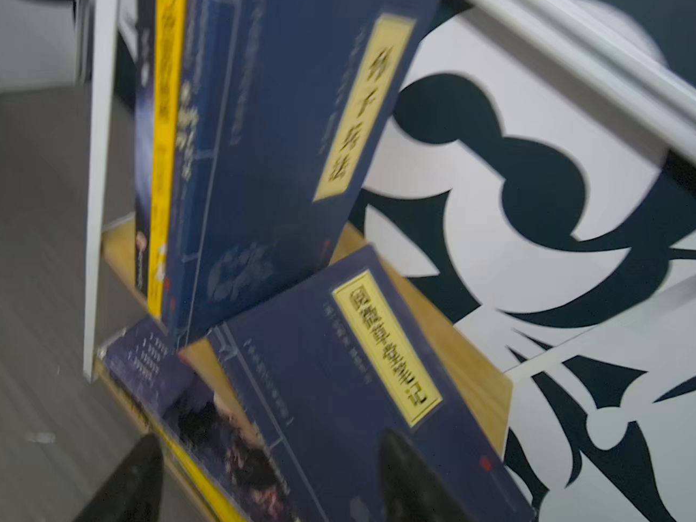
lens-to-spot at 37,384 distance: 301 mm
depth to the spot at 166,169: 141 mm
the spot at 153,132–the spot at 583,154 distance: 375 mm
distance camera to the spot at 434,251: 475 mm
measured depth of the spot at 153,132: 137 mm
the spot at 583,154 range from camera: 371 mm
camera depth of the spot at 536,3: 311 mm
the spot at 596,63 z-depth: 316 mm
